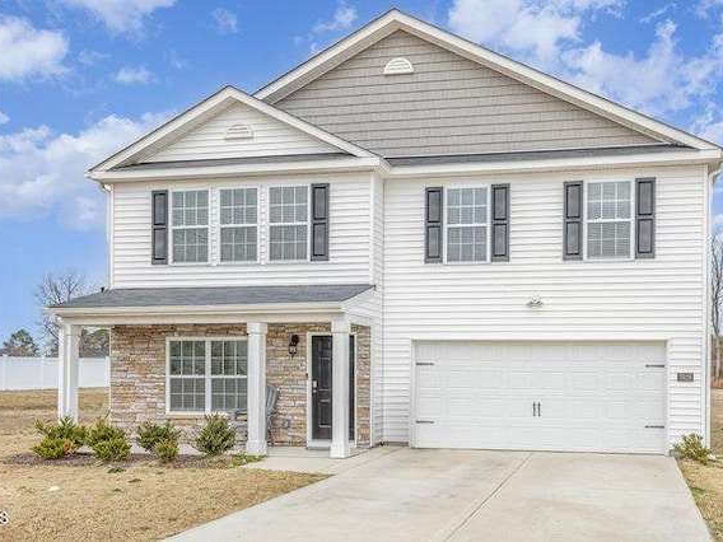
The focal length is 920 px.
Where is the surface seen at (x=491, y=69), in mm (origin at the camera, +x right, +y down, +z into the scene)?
(2593, -4010, 18339)

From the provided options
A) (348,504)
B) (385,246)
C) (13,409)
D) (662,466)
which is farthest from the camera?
(13,409)

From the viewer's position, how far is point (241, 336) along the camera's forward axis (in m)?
17.5

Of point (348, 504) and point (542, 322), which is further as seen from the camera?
point (542, 322)

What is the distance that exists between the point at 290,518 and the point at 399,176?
29.3ft

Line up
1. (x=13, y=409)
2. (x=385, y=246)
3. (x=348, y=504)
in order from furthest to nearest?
(x=13, y=409) → (x=385, y=246) → (x=348, y=504)

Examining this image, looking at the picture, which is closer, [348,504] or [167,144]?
[348,504]

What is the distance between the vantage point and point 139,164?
18.4 metres

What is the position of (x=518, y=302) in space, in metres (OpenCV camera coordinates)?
(2.94, 0.58, 17.24)

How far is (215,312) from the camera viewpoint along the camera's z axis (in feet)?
52.6

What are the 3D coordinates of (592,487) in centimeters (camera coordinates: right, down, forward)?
(317, 298, 1265)

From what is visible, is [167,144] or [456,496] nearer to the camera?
[456,496]

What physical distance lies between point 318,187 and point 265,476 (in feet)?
20.0

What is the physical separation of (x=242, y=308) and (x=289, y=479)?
373cm

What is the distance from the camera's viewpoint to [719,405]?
103 feet

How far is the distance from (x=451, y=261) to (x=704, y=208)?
466 centimetres

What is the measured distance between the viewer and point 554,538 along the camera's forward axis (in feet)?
30.3

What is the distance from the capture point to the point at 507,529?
954cm

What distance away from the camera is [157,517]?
10316 millimetres

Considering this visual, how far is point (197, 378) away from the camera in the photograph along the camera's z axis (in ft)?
58.5

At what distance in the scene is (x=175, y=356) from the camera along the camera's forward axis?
18.0 metres

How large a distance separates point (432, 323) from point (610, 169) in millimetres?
4363

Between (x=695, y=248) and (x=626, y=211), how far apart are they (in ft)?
4.49
